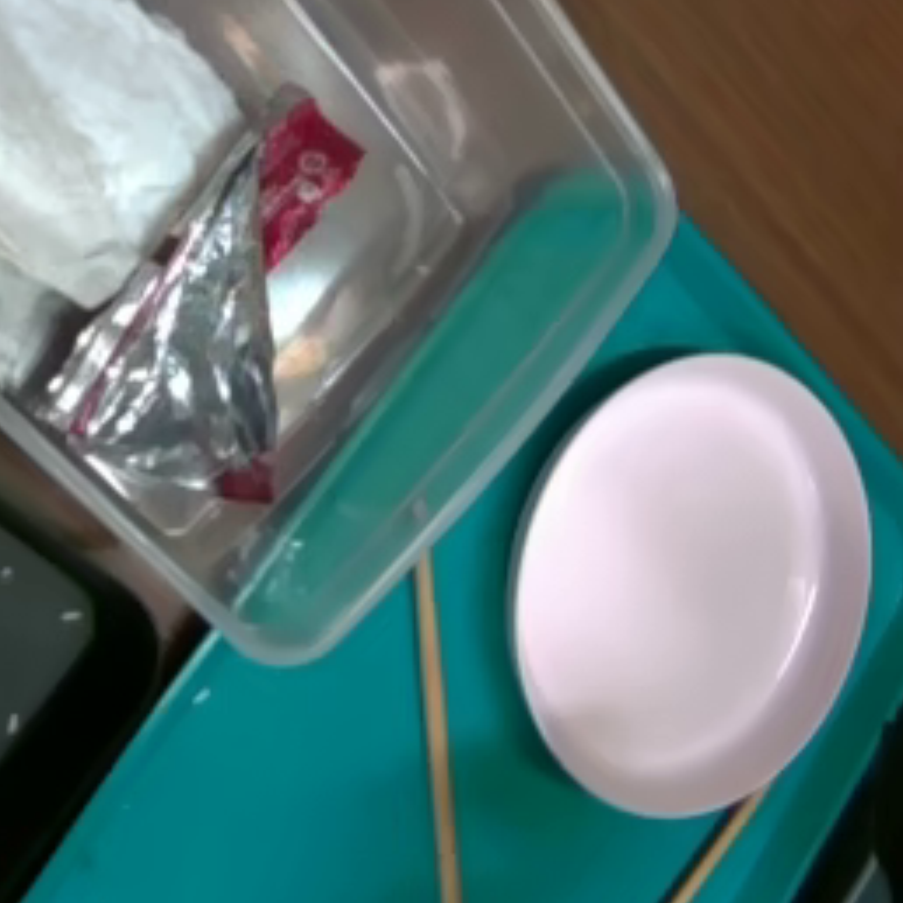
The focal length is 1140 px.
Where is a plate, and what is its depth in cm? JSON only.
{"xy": [698, 523], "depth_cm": 47.5}
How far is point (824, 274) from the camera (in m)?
0.51
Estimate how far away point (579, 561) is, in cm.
44.9
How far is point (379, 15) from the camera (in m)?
0.40
